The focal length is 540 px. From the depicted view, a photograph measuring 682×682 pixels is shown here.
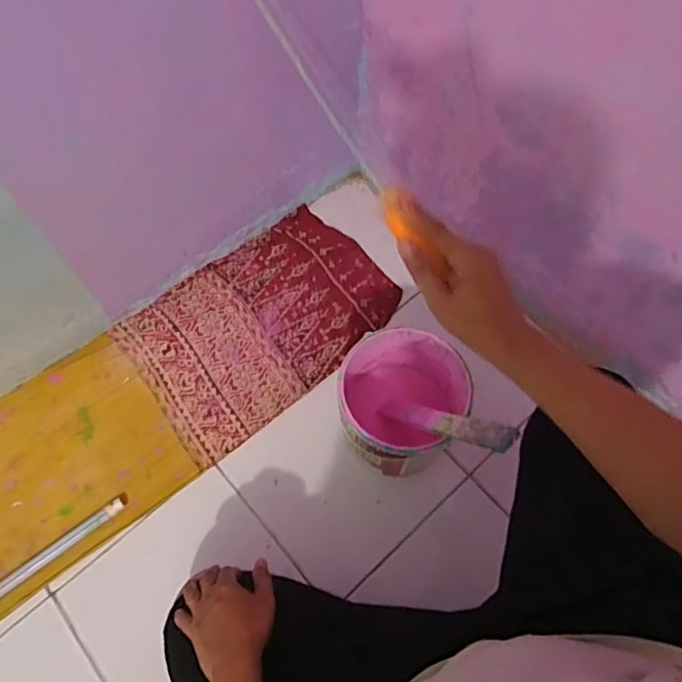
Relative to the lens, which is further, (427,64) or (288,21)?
(427,64)

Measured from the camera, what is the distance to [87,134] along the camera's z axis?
717mm

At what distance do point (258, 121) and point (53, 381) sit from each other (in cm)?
57.9

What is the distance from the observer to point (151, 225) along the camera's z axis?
2.946ft

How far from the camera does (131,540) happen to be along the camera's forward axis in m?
0.842

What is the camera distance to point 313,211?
112.4 cm

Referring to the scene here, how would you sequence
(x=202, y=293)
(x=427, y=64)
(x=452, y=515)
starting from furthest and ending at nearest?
(x=202, y=293) → (x=452, y=515) → (x=427, y=64)

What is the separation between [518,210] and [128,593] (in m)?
0.858

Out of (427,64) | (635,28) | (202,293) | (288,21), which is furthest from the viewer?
(202,293)

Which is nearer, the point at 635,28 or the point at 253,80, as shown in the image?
the point at 635,28

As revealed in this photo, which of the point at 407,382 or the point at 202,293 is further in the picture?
the point at 202,293

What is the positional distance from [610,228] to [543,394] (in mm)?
416

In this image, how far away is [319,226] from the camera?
42.74 inches

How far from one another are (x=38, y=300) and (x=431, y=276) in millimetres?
670

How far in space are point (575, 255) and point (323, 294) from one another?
1.452ft

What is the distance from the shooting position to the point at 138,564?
82.9 centimetres

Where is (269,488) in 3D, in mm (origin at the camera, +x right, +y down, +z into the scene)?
(-118, 241, 877)

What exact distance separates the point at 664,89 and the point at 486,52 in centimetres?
24.9

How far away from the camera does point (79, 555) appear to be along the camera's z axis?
2.747 ft

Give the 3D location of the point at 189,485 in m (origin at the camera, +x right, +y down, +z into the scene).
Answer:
(-0.248, 0.236, 0.878)

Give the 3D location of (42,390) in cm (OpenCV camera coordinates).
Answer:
(-52.7, 8.8, 94.7)

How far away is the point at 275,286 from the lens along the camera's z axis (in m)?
1.032

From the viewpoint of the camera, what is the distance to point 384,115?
97.2 centimetres
